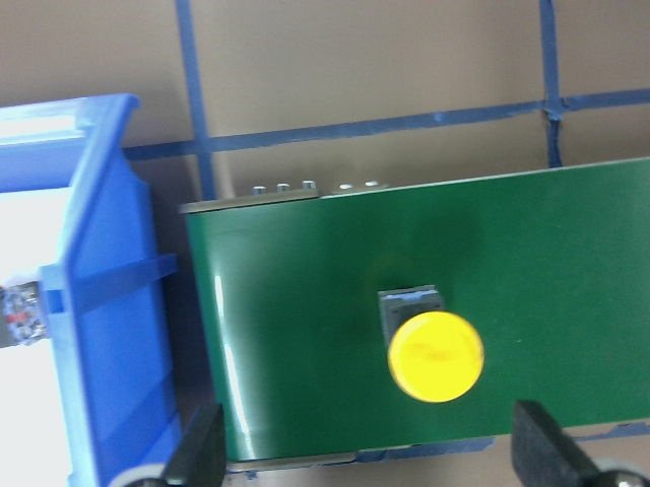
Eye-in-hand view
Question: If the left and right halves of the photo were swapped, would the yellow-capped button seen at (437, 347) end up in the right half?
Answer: no

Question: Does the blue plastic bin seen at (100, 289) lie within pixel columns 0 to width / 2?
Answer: yes

